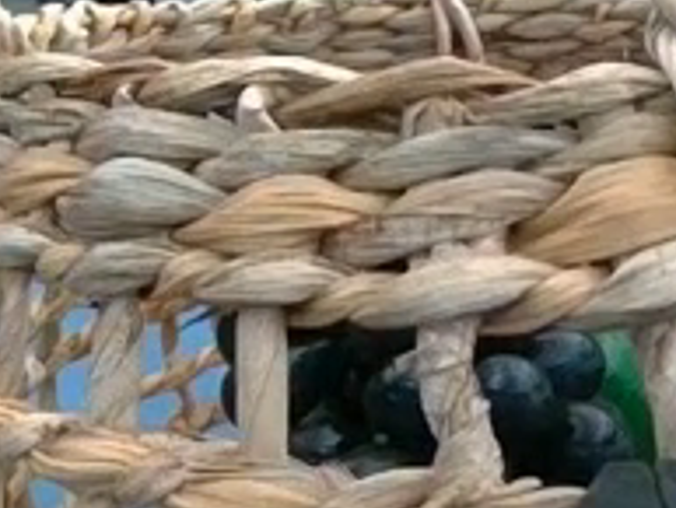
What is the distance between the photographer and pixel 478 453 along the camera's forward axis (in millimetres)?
124

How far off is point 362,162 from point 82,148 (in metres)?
0.041

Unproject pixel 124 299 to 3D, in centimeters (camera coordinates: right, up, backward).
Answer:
(-2.6, -0.6, -14.7)

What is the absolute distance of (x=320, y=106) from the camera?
138 millimetres

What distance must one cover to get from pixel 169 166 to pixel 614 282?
0.192ft

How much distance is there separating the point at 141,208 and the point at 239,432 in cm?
3.1

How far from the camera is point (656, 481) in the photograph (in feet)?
0.316

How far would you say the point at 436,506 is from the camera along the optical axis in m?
0.123

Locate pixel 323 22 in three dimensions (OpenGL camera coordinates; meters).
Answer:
(-0.003, 0.071, -0.361)

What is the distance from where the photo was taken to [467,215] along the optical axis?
12.7cm

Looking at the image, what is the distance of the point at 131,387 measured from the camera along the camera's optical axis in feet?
0.487

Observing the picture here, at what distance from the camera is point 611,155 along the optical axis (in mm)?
126

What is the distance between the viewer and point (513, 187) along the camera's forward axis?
0.127 m

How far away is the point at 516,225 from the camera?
0.127 metres

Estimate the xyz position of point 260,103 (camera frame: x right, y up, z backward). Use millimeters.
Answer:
(-9, 18, -140)

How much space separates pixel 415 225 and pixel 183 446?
3.9 centimetres
